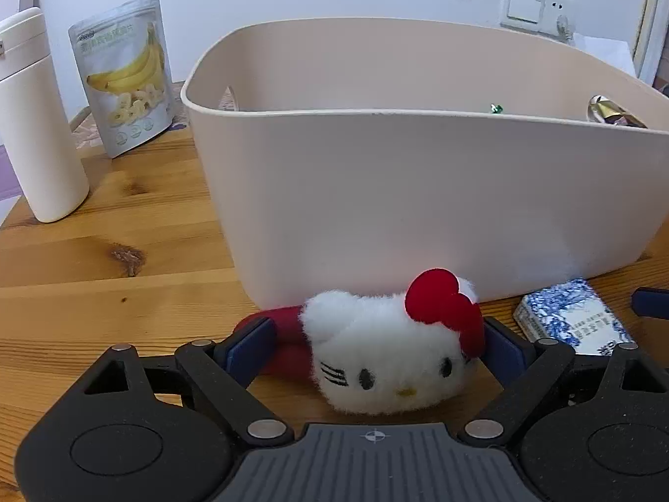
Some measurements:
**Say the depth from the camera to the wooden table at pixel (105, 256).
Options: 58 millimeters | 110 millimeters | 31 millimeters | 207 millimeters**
207 millimeters

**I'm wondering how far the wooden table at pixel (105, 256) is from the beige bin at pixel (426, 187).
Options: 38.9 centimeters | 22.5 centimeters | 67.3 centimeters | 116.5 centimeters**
22.5 centimeters

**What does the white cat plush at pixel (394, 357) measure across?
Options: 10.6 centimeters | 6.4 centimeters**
6.4 centimeters

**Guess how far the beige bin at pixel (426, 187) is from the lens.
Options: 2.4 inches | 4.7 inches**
4.7 inches

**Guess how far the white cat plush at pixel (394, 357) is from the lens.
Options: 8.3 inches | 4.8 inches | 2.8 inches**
4.8 inches

